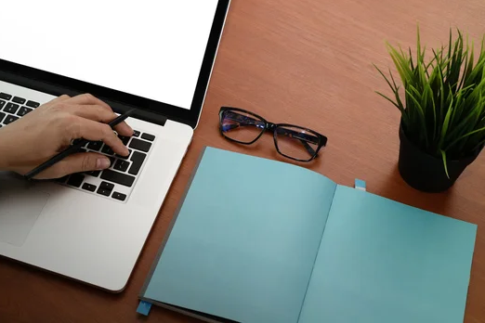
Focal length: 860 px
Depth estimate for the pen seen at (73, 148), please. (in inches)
42.8
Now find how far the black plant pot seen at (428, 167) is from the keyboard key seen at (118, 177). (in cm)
38.6
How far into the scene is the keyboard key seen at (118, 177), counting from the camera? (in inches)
42.8
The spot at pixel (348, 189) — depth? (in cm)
109.1
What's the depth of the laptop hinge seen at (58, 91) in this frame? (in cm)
117.1
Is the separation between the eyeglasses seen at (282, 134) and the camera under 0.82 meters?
no
